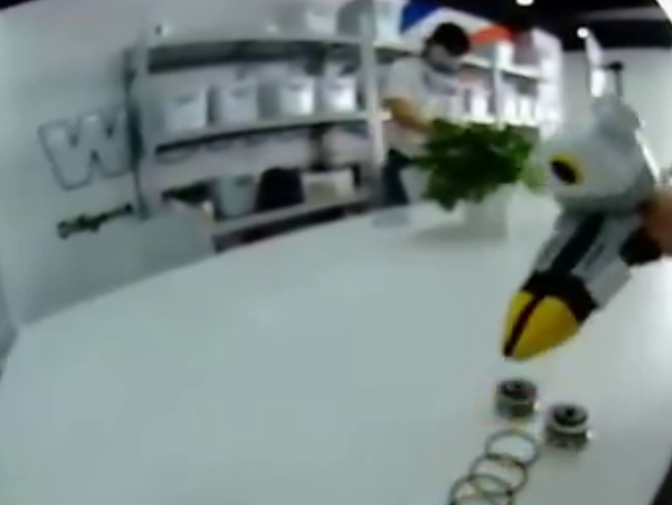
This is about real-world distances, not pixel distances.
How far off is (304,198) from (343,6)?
1.45m

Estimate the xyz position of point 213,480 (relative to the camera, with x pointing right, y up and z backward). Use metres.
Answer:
(-0.107, -0.179, -0.297)

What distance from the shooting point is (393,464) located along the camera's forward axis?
28.8 centimetres

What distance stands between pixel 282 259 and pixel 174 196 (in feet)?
6.30

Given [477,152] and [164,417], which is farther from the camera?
[477,152]

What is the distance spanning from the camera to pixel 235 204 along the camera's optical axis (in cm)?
248.7

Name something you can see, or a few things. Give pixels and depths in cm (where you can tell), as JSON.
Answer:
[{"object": "wheels", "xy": [568, 429], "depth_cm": 26.2}, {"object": "rings", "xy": [479, 492]}]

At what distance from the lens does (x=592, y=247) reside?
247 mm

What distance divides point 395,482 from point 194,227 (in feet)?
4.10

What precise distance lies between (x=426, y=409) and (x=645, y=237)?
0.791 ft

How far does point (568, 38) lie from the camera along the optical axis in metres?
4.30

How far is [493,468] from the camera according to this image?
0.862 feet

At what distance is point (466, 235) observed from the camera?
1.02 meters

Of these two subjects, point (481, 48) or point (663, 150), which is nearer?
point (481, 48)

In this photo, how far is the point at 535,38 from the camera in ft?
12.98

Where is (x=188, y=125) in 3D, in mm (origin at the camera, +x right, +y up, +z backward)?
(-789, 695, -2075)

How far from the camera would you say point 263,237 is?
2.87 meters

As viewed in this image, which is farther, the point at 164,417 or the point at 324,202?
the point at 324,202
